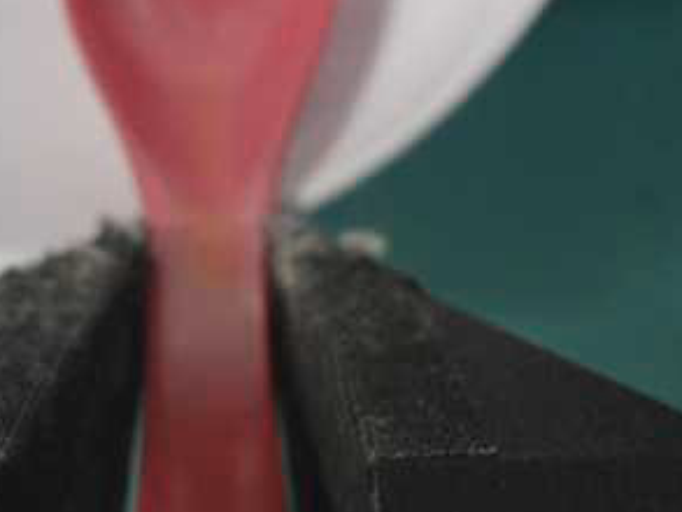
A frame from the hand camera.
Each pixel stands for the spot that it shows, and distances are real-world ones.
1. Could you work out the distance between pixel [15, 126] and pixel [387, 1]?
59 millimetres.
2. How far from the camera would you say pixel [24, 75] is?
231 millimetres.
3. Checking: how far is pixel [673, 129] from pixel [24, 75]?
105 millimetres.
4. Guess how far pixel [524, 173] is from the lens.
252 millimetres.
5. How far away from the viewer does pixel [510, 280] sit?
254 millimetres.
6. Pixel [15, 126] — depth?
224 millimetres.
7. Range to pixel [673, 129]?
249 millimetres.
